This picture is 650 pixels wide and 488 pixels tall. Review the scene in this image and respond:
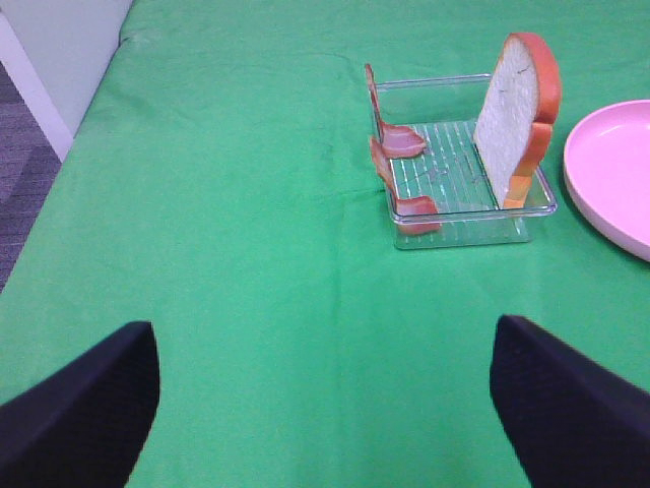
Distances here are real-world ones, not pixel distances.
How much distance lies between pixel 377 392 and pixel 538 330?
0.902ft

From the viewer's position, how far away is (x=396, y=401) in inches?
14.19

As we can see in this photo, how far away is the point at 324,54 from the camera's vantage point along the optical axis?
65.3 cm

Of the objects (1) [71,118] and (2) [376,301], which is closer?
(2) [376,301]

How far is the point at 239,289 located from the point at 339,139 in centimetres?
20.8

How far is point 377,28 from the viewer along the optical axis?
68.8 centimetres

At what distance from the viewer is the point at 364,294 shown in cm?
41.8

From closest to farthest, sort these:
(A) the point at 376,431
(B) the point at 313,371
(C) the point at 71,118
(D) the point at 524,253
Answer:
1. (A) the point at 376,431
2. (B) the point at 313,371
3. (D) the point at 524,253
4. (C) the point at 71,118

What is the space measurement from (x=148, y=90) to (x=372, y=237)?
0.351 metres

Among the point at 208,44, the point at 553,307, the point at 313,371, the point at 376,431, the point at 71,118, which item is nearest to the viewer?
the point at 376,431

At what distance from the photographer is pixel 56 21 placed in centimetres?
55.6

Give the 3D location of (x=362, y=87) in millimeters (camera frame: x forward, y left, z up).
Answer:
(603, -47, 161)

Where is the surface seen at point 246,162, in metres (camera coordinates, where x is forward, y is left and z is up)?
(0.528, 0.081, 0.063)

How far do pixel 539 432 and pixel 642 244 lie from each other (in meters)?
0.376

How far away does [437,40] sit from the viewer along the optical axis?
2.176ft

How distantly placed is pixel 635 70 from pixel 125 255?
606 mm

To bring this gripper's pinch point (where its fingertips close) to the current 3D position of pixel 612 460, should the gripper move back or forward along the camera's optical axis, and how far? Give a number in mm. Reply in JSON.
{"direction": "back", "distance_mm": 45}

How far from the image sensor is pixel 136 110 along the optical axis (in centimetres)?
59.3

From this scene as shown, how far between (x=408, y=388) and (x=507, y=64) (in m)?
0.285

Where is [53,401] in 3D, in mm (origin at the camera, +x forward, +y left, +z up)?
(82, 44, -29)

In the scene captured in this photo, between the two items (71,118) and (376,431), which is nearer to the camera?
(376,431)

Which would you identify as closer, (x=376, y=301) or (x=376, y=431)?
(x=376, y=431)

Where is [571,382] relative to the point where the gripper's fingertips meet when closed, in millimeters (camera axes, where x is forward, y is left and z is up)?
(-33, -43, 4)

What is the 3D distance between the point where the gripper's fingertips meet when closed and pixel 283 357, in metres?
0.276

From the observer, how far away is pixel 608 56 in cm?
62.2

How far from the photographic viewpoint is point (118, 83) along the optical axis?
63.2 cm

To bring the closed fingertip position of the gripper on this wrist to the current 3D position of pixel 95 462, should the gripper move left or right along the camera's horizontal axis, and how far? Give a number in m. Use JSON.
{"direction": "left", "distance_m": 0.041}
